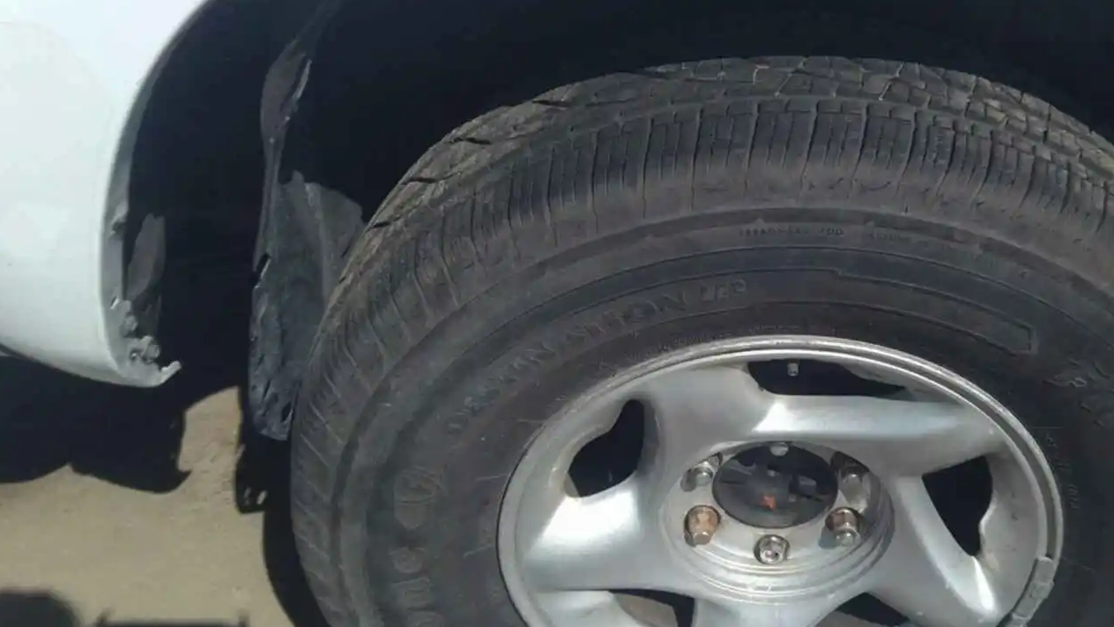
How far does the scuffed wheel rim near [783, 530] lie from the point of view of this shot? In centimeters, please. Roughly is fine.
Approx. 166 centimeters.
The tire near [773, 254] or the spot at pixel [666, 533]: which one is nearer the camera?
The tire near [773, 254].
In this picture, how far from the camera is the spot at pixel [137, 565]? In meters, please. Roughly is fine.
Approx. 1.93 meters.
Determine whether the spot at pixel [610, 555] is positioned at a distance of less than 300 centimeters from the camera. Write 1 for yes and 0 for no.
1
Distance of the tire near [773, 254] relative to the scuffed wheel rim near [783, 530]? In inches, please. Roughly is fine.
Approx. 14 inches.
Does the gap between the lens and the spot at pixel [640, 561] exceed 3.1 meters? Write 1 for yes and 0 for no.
0
